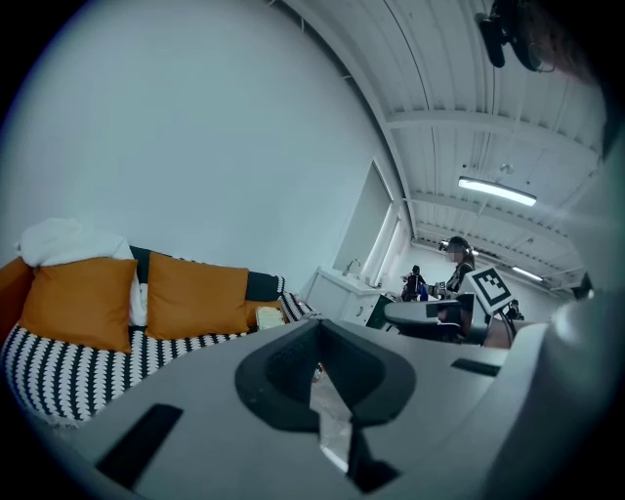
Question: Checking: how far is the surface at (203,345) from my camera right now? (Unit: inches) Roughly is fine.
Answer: approx. 20 in

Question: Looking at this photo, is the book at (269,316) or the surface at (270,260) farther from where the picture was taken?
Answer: the surface at (270,260)

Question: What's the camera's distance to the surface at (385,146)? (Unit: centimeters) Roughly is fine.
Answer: approx. 188 cm

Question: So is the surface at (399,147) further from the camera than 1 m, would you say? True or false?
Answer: true

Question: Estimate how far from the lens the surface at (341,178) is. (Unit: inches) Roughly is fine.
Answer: approx. 55 in

